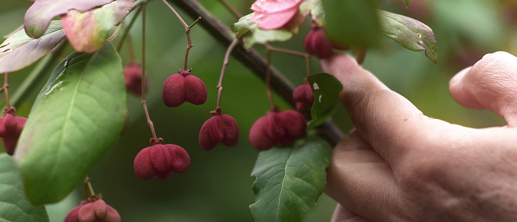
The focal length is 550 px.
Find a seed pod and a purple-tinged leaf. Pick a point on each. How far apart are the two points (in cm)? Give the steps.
Seed pod: pixel (160, 161), depth: about 15.8 cm
Purple-tinged leaf: pixel (409, 33), depth: about 15.5 cm
Difference in the image plane: about 8.0 cm
Depth difference = 15.8 - 15.5 = 0.3 cm
Distance = sqrt(difference in the image plane^2 + depth difference^2) = sqrt(8.0^2 + 0.3^2) = 8.0 cm
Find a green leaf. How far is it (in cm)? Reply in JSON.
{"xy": [72, 124], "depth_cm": 13.4}
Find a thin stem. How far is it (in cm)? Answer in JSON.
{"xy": [144, 71], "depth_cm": 15.8}
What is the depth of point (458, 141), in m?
0.138
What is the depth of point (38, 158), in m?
0.129
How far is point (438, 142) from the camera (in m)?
0.140
